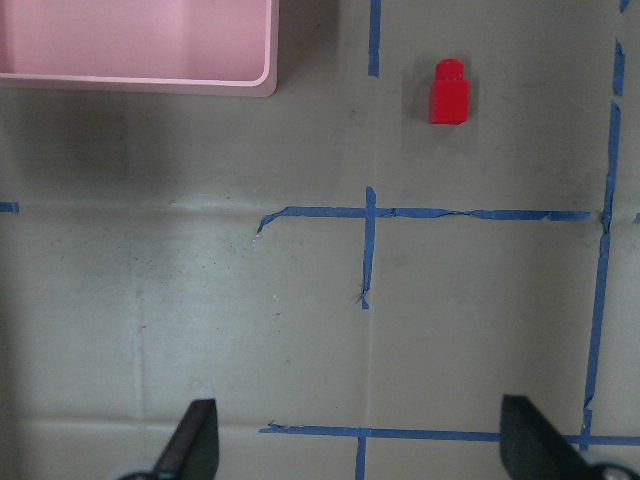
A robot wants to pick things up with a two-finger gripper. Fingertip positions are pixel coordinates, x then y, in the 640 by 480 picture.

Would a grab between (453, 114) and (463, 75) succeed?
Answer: No

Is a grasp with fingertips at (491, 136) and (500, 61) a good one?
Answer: No

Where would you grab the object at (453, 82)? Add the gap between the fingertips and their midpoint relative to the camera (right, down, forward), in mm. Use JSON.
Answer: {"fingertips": [[418, 94], [473, 92]], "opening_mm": 53, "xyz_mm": [120, -142, 452]}

